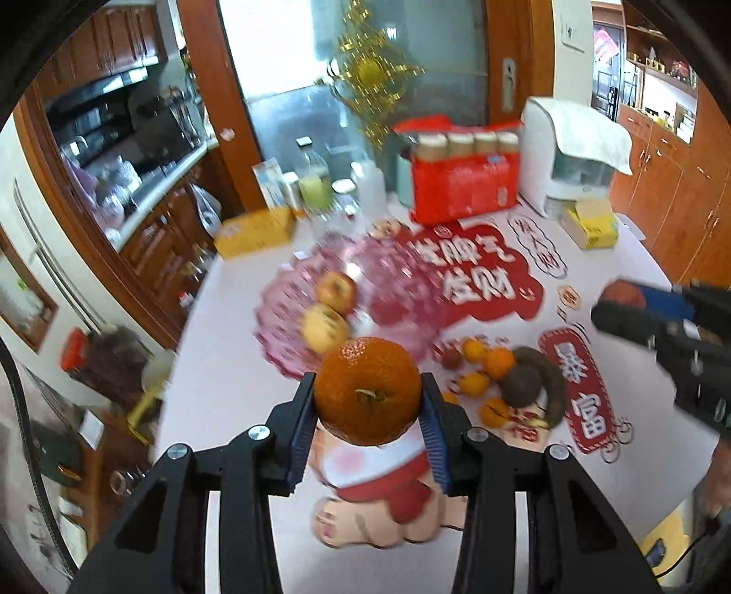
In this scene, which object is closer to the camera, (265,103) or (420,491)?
(420,491)

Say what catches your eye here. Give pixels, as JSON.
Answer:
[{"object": "pink glass fruit dish", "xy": [402, 283]}, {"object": "cloth", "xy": [589, 131]}]

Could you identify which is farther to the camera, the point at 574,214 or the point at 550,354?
the point at 574,214

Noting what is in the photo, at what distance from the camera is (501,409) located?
29.7cm

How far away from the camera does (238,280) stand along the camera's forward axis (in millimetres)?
555

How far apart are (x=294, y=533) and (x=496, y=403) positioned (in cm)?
29.8

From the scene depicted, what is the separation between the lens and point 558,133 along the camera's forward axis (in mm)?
372

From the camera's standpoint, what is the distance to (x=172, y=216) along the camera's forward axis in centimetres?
128.9

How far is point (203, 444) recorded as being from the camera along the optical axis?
341 millimetres

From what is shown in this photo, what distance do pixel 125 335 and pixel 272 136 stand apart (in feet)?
3.944

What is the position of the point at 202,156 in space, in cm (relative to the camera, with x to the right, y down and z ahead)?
(-116.7, -110.7, 156.9)

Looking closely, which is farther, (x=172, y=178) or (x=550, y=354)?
(x=172, y=178)

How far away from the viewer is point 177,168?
1361 mm

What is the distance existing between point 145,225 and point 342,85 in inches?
47.14

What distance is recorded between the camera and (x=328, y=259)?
18.76 inches

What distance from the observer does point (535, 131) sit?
0.446 meters

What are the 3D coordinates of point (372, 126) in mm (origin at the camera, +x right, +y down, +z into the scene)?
(21, -446, 582)

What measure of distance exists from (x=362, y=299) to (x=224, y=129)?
1.762ft
